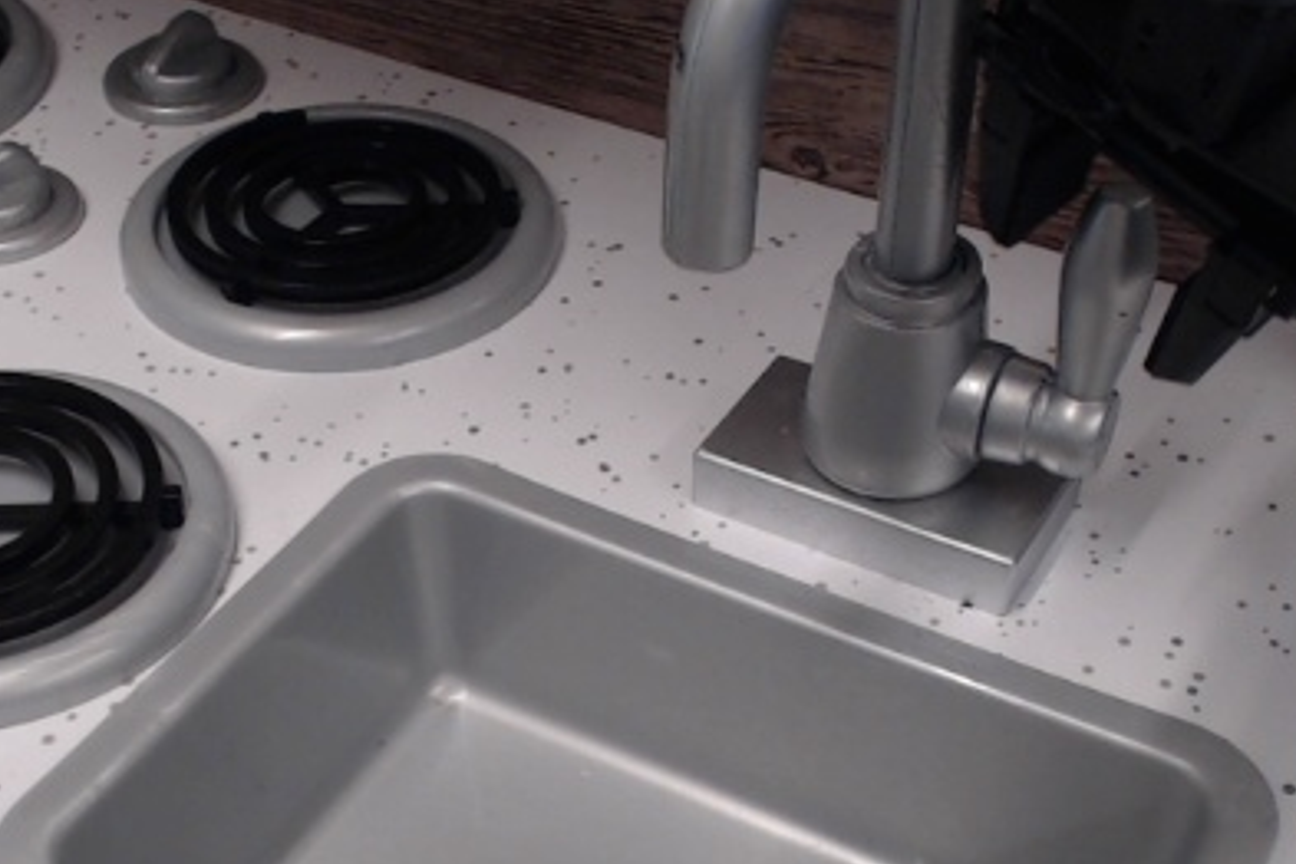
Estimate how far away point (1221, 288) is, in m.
0.41
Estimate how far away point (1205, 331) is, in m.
0.42
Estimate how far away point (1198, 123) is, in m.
0.39
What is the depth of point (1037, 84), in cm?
42.2
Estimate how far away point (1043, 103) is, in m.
0.42
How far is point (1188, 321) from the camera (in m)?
0.42
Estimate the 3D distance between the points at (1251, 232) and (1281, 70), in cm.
3.2
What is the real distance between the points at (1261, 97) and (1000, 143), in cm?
6.3
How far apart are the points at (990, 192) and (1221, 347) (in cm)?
6.5
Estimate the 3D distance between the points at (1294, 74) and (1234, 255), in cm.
3.6
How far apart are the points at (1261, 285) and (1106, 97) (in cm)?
5.5
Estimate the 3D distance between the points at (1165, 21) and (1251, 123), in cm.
3.0
